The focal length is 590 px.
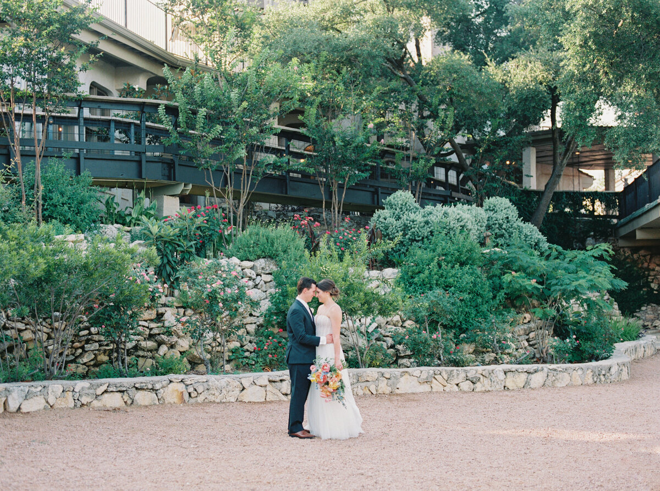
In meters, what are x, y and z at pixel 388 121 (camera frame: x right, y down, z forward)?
(1.77, -3.78, 17.84)

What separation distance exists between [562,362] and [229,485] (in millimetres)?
8511

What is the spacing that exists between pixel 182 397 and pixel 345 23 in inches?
552

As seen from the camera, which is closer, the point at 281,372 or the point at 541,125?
the point at 281,372

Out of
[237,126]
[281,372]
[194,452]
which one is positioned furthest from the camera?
[237,126]

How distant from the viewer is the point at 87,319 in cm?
796

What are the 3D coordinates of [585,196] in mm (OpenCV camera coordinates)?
(9711, -1850, 22266)

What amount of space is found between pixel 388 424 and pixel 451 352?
335 cm

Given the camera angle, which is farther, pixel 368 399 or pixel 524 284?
pixel 524 284

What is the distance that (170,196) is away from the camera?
14.0 m

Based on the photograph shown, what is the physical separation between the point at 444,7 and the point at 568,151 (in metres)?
6.15

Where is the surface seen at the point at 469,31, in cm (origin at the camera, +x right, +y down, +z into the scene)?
(550, -847, 2309)

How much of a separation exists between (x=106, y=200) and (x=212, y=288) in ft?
15.9

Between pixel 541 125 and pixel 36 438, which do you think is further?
pixel 541 125

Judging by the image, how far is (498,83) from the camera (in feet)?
59.9

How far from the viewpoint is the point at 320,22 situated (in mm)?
18078

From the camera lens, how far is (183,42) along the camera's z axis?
18.3 metres

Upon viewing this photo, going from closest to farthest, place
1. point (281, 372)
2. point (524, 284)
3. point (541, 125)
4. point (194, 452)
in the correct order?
point (194, 452), point (281, 372), point (524, 284), point (541, 125)

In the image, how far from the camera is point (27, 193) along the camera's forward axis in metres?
11.1

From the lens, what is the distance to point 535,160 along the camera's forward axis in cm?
2459

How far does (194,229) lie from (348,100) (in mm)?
6592

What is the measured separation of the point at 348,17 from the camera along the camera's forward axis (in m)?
18.2

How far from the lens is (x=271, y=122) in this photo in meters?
13.7
